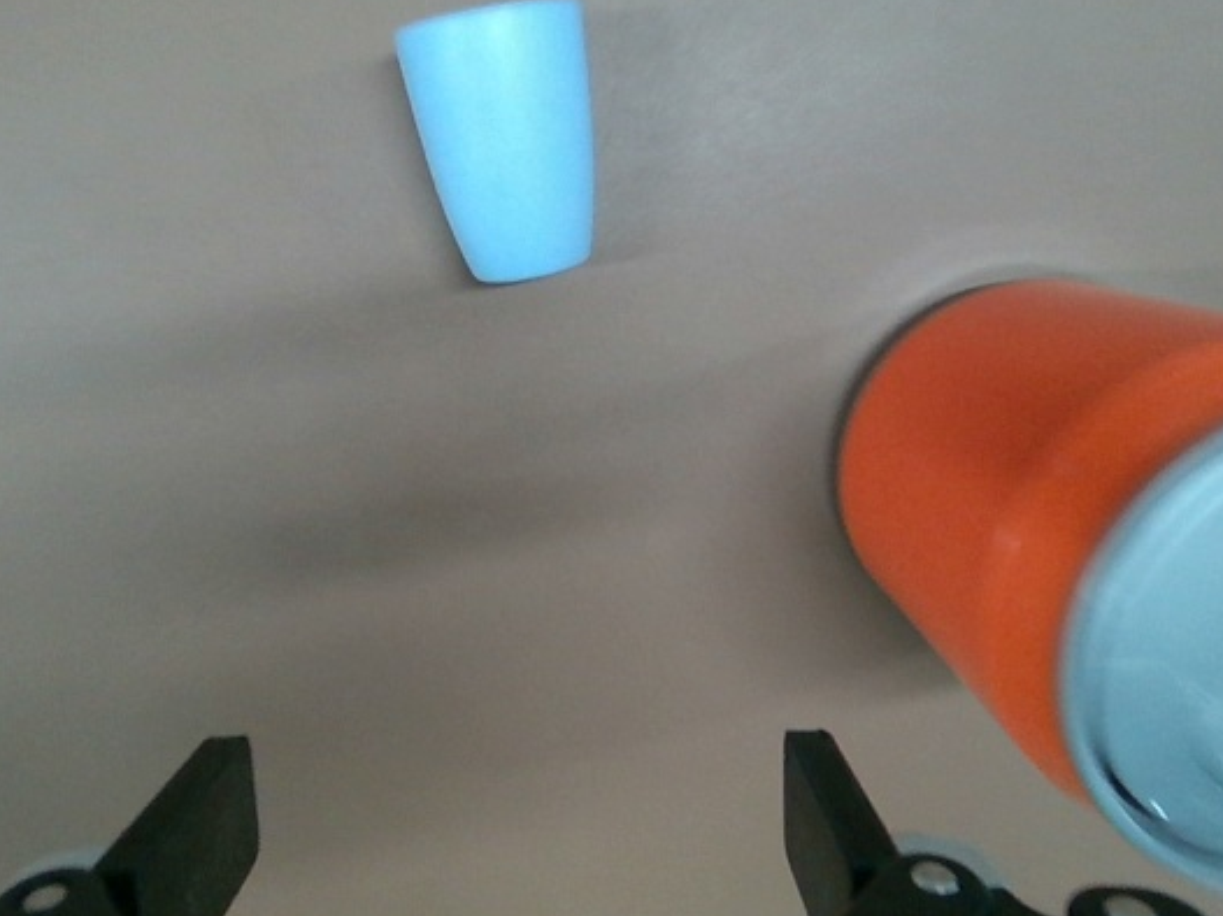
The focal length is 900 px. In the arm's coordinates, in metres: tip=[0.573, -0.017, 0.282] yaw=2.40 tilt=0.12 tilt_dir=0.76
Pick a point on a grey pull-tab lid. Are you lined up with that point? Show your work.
Grey pull-tab lid: pixel (1191, 647)
Going straight down, the gripper lands at: (556, 404)
Offset right in the picture ~ 0.186 m
Offset up in the picture ~ -0.029 m
Picture right, in the arm's axes = (cos(yaw), sin(yaw)) = (cos(2.40), sin(2.40)) = (-0.737, 0.675)
Picture up, in the arm's axes = (-sin(yaw), cos(yaw)) = (-0.675, -0.737)
Move = offset right * picture right + offset up * picture up = 0.186 * (-0.737, 0.675) + (-0.029) * (-0.675, -0.737) = (-0.118, 0.147) m
Target = tip + move = (0.573, -0.017) + (-0.118, 0.147) = (0.455, 0.130) m
Distance to move = sqrt((-0.118)**2 + 0.147**2) = 0.189 m
Lined up (within 0.02 m)? 0.189 >= 0.02, so no
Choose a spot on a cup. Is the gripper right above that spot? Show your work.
Cup: pixel (494, 73)
Going straight down, the gripper lands at: (556, 404)
Offset right in the picture ~ -0.020 m
Offset up in the picture ~ 0.145 m
Picture right, in the arm's axes = (cos(yaw), sin(yaw)) = (cos(2.40), sin(2.40)) = (-0.737, 0.675)
Picture up, in the arm's axes = (-sin(yaw), cos(yaw)) = (-0.675, -0.737)
Move = offset right * picture right + offset up * picture up = -0.020 * (-0.737, 0.675) + 0.145 * (-0.675, -0.737) = (-0.083, -0.120) m
Target = tip + move = (0.573, -0.017) + (-0.083, -0.120) = (0.490, -0.137) m
Distance to move = sqrt((-0.083)**2 + (-0.120)**2) = 0.146 m
Lined up (within 0.02 m)? 0.146 >= 0.02, so no
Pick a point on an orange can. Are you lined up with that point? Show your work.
Orange can: pixel (1077, 463)
Going straight down, the gripper lands at: (556, 404)
Offset right in the picture ~ 0.165 m
Offset up in the picture ~ 0.017 m (measured in the arm's xy plane; from this camera angle, the point appears below the landing spot)
Picture right, in the arm's axes = (cos(yaw), sin(yaw)) = (cos(2.40), sin(2.40)) = (-0.737, 0.675)
Picture up, in the arm's axes = (-sin(yaw), cos(yaw)) = (-0.675, -0.737)
Move = offset right * picture right + offset up * picture up = 0.165 * (-0.737, 0.675) + 0.017 * (-0.675, -0.737) = (-0.133, 0.099) m
Target = tip + move = (0.573, -0.017) + (-0.133, 0.099) = (0.440, 0.082) m
Distance to move = sqrt((-0.133)**2 + 0.099**2) = 0.166 m
Lined up (within 0.02 m)? 0.166 >= 0.02, so no
